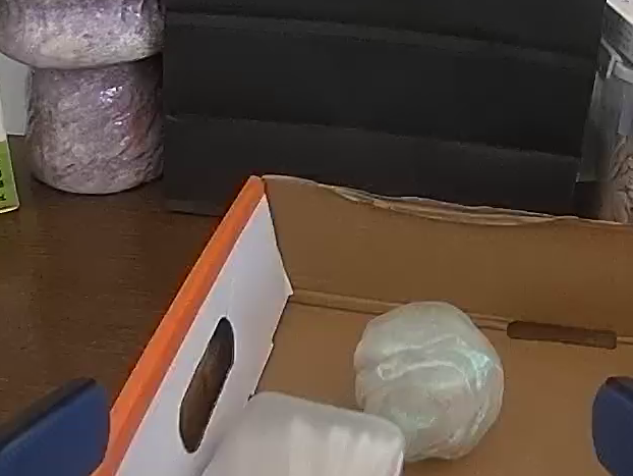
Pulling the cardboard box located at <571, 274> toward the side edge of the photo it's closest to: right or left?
right
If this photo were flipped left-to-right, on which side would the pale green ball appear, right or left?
left
